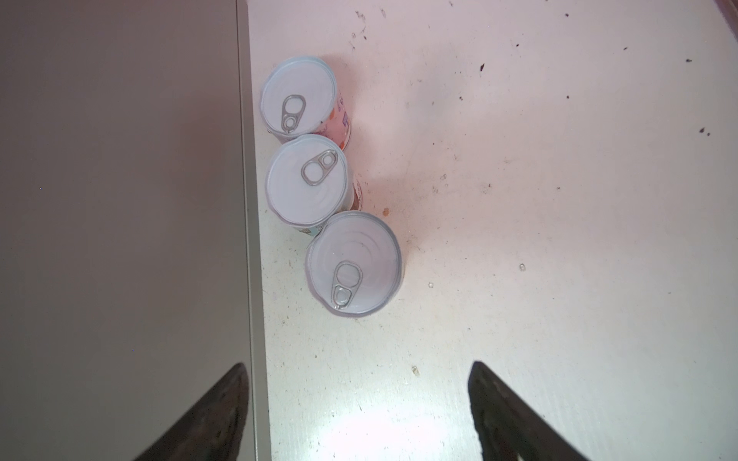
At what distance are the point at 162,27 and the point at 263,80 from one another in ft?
0.403

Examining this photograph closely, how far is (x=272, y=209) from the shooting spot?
21.7 centimetres

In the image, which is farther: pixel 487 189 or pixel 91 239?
pixel 487 189

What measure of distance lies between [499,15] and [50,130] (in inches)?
14.46

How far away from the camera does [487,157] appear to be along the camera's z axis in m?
0.245

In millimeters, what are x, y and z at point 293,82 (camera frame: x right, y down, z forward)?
(-55, -125, 234)

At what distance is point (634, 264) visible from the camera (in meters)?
0.206

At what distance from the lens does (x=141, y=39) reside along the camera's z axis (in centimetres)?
18.4

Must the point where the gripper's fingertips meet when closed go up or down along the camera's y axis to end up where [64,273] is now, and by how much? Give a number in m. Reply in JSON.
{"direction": "up", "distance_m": 0.031}

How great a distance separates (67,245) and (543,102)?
358 mm

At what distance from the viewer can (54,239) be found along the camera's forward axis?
12.1cm

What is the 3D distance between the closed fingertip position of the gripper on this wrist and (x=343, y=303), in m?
0.097

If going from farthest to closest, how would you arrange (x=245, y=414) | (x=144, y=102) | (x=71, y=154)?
(x=144, y=102)
(x=71, y=154)
(x=245, y=414)

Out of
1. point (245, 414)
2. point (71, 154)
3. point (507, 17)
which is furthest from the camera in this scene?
point (507, 17)

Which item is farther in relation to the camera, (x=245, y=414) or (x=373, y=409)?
(x=373, y=409)

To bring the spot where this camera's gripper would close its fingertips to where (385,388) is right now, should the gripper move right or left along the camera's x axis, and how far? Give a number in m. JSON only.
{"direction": "right", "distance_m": 0.029}

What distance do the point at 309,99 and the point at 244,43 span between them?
6.92 inches

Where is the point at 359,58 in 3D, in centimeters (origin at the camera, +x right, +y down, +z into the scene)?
(0.6, -18.3, 29.4)

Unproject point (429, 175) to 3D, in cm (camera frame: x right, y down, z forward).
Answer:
(7.4, -5.0, 25.3)

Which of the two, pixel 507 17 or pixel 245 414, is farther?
pixel 507 17

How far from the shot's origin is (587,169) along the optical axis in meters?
0.225

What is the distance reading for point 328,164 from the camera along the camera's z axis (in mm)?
212

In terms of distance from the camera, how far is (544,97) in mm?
242

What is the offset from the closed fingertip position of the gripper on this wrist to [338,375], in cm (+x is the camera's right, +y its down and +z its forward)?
(-1.3, 7.6, 14.5)

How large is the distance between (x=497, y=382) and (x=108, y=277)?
0.189 metres

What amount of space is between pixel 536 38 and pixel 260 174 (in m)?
0.312

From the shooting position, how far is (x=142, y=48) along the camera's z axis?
185mm
